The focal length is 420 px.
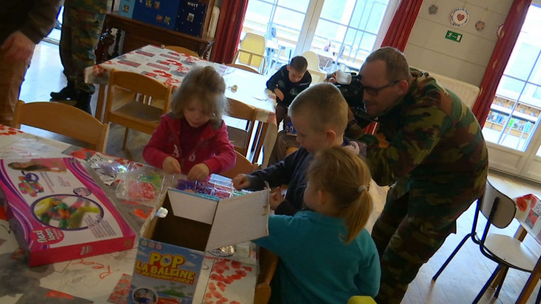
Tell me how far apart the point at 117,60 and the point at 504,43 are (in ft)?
14.8

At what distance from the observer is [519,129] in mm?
5558

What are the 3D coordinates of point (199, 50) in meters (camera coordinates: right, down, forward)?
(-0.77, -1.10, 4.57)

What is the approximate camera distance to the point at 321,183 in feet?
3.68

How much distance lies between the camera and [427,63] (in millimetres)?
5348

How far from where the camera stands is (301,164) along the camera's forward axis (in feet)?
5.10

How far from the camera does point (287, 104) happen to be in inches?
147

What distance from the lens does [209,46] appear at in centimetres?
471

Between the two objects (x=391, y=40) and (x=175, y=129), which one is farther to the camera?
(x=391, y=40)

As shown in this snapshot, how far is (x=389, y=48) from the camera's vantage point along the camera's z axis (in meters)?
1.49

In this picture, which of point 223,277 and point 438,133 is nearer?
point 223,277

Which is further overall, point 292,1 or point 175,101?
point 292,1

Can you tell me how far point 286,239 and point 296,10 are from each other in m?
4.64

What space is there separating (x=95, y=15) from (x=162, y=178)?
8.74 feet

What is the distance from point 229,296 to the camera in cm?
92

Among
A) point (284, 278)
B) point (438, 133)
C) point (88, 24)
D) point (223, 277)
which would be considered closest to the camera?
point (223, 277)

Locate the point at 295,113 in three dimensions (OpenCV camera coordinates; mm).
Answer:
(84, -130, 1416)

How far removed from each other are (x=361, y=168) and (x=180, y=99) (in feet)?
2.83

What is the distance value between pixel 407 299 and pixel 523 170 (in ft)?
13.5

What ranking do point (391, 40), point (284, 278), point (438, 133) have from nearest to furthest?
point (284, 278), point (438, 133), point (391, 40)

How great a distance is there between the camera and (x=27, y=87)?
368 cm

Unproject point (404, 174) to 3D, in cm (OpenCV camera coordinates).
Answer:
(47, 8, 147)

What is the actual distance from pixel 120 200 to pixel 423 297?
207 cm
